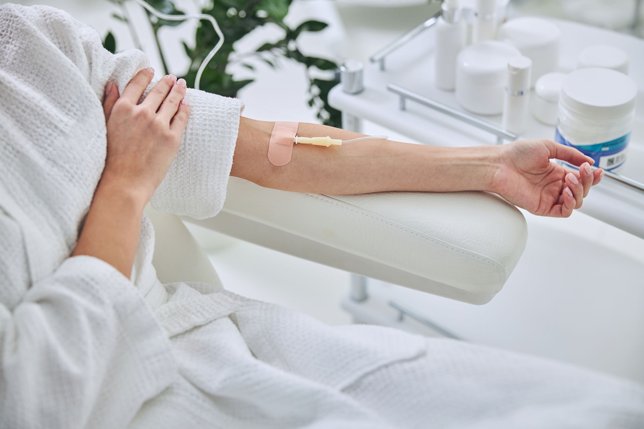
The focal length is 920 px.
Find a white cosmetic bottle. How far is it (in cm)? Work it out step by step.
Pixel: (516, 95)
Edges: (513, 132), (520, 56)
Span in the image = sqrt((520 - 513)**2 + (132 - 56)**2) = 76 px
Physical span ~ 8.8 cm
Depth = focal length * physical span / span in the image = 920 * 8.8 / 76 = 106.5 cm
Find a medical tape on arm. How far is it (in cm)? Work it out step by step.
Pixel: (282, 142)
Edges: (275, 165), (288, 122)
Span in the image = sqrt((288 - 275)**2 + (165 - 122)**2) = 45 px
Physical span ~ 4.9 cm
Depth = focal length * physical span / span in the image = 920 * 4.9 / 45 = 100.2 cm
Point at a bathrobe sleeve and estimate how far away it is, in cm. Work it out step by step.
Pixel: (201, 130)
Edges: (6, 4), (226, 184)
Span in the image = sqrt((226 - 6)**2 + (184 - 4)**2) = 284 px
Physical span ~ 29.8 cm
Depth = focal length * physical span / span in the image = 920 * 29.8 / 284 = 96.5 cm
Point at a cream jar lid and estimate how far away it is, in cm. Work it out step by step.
Pixel: (599, 93)
Edges: (561, 88), (636, 96)
Span in the image = sqrt((636 - 561)**2 + (96 - 88)**2) = 75 px
Physical span ~ 8.2 cm
Depth = focal length * physical span / span in the image = 920 * 8.2 / 75 = 100.6 cm
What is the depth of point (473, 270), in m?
0.95
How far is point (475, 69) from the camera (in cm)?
111.1
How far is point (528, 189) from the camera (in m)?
0.99
